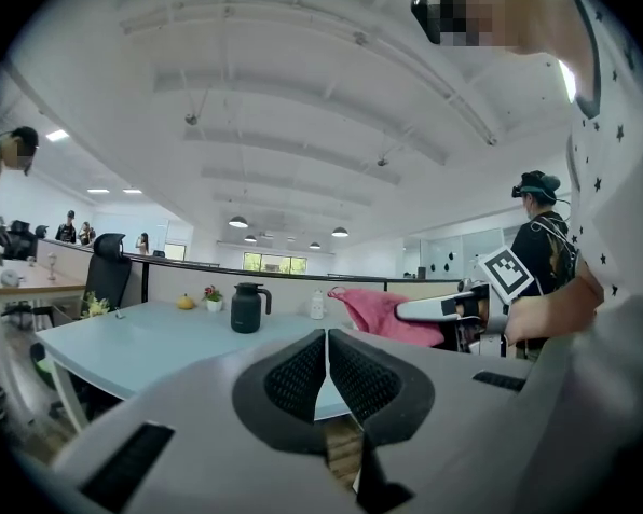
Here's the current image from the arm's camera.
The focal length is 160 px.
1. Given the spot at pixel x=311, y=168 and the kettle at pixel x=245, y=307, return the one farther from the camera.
The spot at pixel x=311, y=168
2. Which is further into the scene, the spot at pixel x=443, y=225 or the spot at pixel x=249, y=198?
The spot at pixel x=249, y=198
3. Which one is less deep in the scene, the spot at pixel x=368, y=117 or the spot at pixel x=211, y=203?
The spot at pixel x=368, y=117
